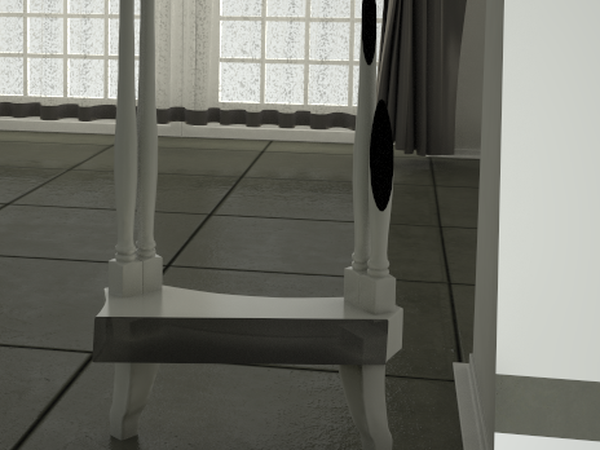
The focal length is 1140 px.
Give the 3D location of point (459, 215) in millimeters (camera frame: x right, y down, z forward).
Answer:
(437, -30, 3248)

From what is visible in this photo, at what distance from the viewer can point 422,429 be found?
1.72 metres

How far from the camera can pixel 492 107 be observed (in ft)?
5.52

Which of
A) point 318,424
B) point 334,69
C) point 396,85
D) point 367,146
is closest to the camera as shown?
point 367,146

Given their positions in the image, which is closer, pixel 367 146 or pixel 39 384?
pixel 367 146

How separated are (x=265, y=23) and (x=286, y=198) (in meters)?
1.01

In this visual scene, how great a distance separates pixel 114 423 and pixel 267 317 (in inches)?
11.8

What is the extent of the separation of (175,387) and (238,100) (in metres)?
2.57

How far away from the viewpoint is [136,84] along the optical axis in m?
4.32

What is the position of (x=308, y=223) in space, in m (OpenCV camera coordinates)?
(0.02, -0.01, 3.08)

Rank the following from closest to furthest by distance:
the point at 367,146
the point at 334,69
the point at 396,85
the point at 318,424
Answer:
1. the point at 367,146
2. the point at 318,424
3. the point at 396,85
4. the point at 334,69

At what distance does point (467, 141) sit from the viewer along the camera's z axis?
429 cm

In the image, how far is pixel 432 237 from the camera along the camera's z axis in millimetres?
2961

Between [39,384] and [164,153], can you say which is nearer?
[39,384]

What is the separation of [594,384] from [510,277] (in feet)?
0.71

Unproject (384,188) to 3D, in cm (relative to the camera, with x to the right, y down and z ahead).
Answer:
(11, -5, 153)

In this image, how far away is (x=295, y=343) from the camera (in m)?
1.58

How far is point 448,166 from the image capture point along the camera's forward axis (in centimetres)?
409

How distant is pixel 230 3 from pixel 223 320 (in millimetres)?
2752

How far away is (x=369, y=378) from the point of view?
1541 mm

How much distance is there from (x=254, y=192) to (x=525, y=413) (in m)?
1.65

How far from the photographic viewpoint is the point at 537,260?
6.31ft

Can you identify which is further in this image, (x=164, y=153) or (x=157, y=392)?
(x=164, y=153)
